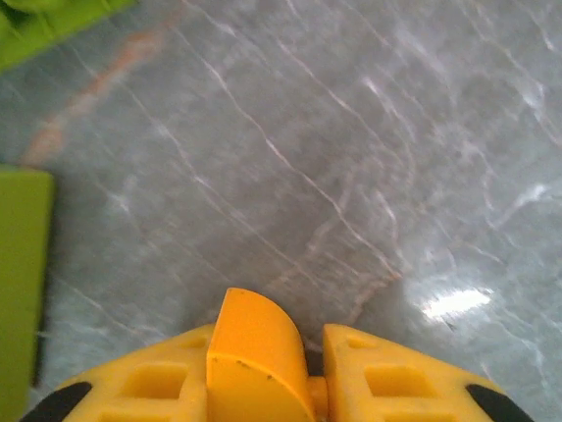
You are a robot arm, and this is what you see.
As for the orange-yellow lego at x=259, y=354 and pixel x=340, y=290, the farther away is pixel x=340, y=290.
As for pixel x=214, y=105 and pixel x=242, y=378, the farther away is pixel x=214, y=105.
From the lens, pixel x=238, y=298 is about 0.09 meters away.
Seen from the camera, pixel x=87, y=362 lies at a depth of 0.10 meters.
